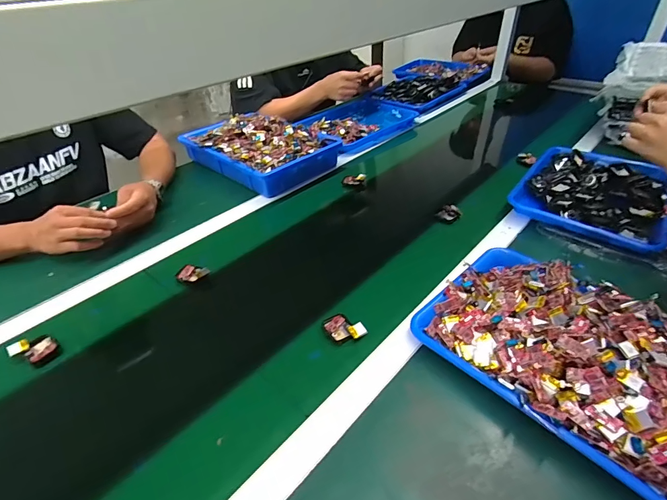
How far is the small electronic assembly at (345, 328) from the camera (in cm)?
52.3
